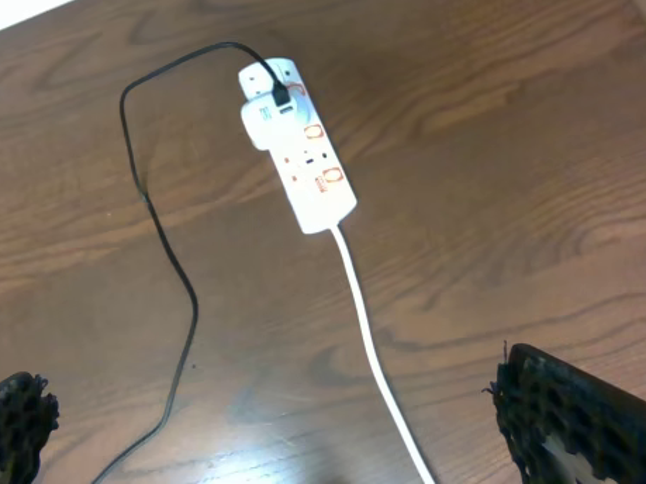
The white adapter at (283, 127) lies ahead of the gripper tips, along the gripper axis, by 40 cm.
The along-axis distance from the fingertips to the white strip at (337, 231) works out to 37 cm.
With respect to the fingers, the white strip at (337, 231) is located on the right.
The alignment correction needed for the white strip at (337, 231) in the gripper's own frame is 8 cm to the right and 14 cm down.
